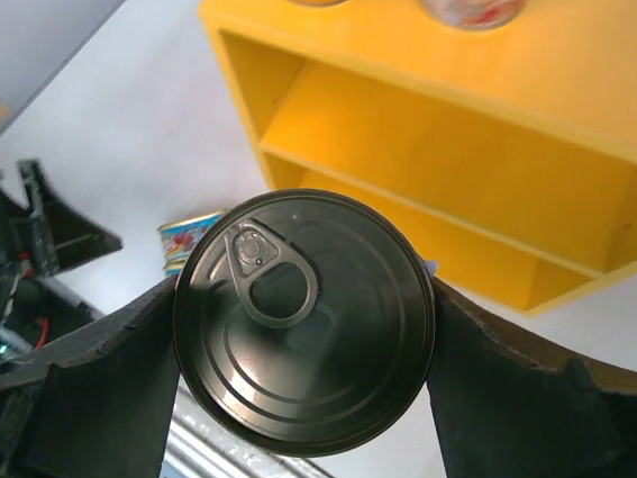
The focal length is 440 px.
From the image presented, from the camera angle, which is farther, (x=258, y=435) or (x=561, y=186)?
(x=561, y=186)

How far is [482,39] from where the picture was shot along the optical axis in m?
0.25

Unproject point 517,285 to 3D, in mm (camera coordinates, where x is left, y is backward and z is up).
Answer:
(-243, -541, -56)

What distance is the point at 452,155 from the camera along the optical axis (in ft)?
1.33

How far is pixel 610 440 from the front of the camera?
0.06 meters

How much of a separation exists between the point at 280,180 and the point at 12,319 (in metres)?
0.38

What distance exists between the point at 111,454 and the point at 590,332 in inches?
22.85

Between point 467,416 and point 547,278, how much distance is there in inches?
17.54

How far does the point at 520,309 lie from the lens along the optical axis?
532 millimetres

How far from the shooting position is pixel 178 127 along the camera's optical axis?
2.187 feet

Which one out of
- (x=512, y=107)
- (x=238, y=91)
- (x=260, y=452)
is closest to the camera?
(x=512, y=107)

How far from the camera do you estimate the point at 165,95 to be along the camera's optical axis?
689mm

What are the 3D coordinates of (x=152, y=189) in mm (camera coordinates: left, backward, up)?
(243, -633, 72)

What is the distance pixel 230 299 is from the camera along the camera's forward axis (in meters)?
0.12

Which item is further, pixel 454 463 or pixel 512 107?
pixel 512 107

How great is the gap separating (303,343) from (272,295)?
0.02 m

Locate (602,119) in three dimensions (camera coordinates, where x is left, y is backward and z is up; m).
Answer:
(-0.149, -0.231, 0.063)

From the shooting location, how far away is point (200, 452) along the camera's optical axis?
1.675ft

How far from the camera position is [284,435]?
12.0 centimetres

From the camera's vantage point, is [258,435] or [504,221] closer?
[258,435]

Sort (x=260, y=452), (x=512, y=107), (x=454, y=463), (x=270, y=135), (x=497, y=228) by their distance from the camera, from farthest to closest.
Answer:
(x=260, y=452), (x=270, y=135), (x=497, y=228), (x=512, y=107), (x=454, y=463)

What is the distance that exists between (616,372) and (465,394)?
0.04 meters

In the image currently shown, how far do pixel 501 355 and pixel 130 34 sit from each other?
0.83 metres
